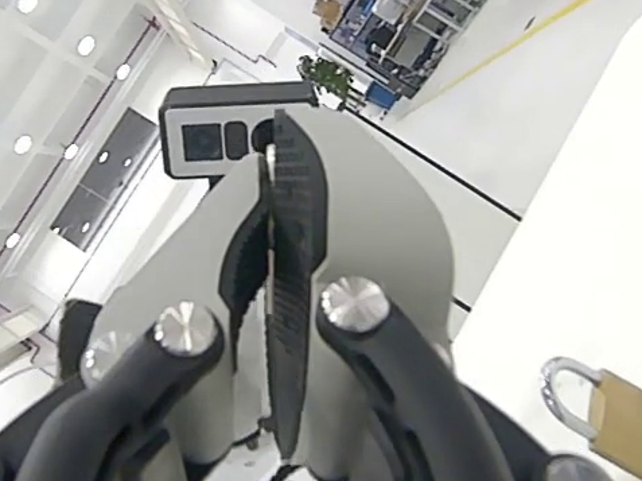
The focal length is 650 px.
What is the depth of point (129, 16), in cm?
674.8
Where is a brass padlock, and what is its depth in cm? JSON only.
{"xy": [623, 423], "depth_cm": 31.0}
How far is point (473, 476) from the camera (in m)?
0.067
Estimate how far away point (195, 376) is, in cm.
8.1
